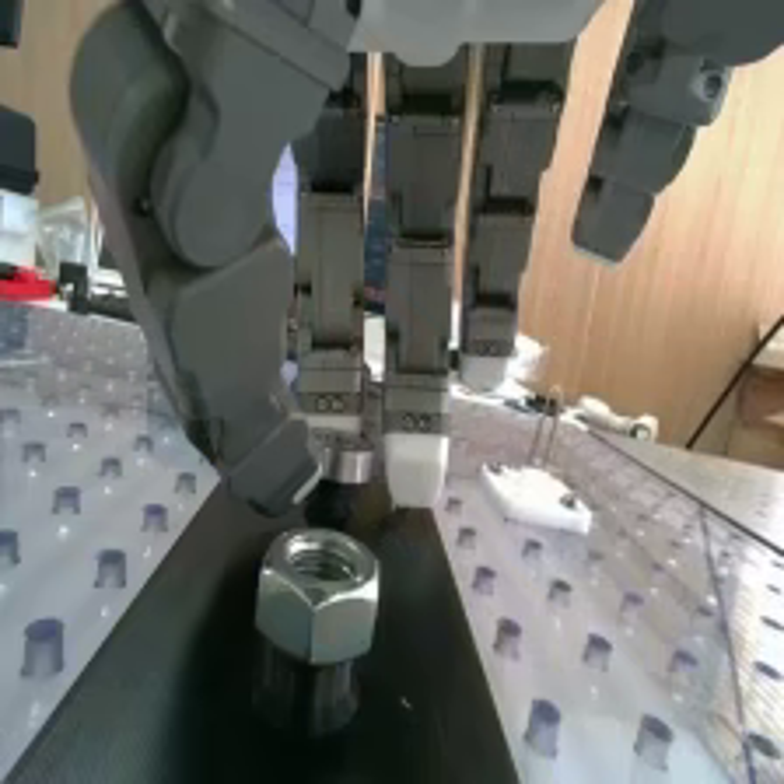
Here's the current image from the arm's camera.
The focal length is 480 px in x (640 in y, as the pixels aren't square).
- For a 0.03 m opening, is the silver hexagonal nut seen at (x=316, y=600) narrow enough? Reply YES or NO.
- YES
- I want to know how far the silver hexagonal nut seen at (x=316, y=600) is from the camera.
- 6.8 cm
